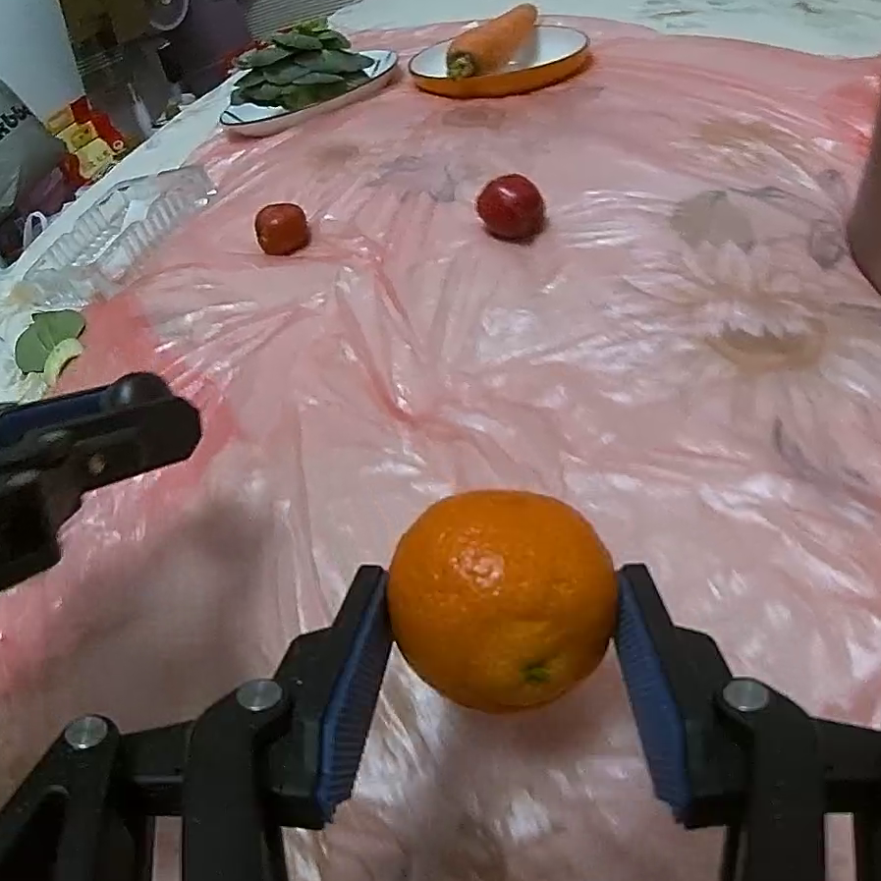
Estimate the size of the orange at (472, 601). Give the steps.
Real size ~ 4.2 cm
Opposite edges: (388, 601), (616, 601)
Size in pixels = 616 - 388 = 228 px
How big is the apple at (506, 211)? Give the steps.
Real size ~ 3.4 cm
Opposite edges: (484, 225), (540, 192)
Size in pixels = sqrt((540 - 484)**2 + (225 - 192)**2) = 65 px
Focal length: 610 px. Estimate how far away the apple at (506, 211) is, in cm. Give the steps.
Depth = focal length * real size / size in pixels = 610 * 3.4 / 65 = 31.9 cm
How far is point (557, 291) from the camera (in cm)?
27.2
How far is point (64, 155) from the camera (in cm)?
125.5
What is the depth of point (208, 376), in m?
0.271
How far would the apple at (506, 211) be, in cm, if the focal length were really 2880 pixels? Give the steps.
Depth = focal length * real size / size in pixels = 2880 * 3.4 / 65 = 150.6 cm
